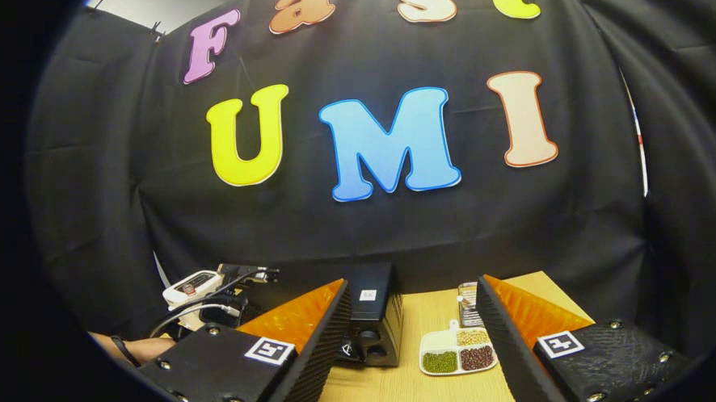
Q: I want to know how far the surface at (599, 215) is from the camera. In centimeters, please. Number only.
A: 51.2
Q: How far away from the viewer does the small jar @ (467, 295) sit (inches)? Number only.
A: 21.8
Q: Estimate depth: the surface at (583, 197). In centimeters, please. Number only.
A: 53.4
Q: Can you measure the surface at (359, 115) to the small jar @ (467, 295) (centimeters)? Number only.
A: 57.9
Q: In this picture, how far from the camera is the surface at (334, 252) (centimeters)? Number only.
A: 72.1
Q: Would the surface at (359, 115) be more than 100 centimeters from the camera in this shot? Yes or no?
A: no
